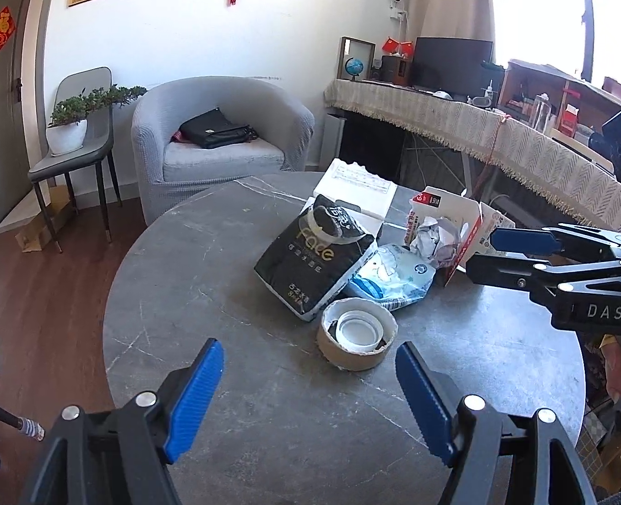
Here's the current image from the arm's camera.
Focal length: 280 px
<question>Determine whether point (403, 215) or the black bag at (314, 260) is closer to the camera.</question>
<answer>The black bag at (314, 260)</answer>
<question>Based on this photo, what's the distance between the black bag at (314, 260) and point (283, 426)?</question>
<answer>10.6cm</answer>
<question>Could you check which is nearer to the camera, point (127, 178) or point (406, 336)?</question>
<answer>Point (406, 336)</answer>
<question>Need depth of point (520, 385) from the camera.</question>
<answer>15.3cm</answer>
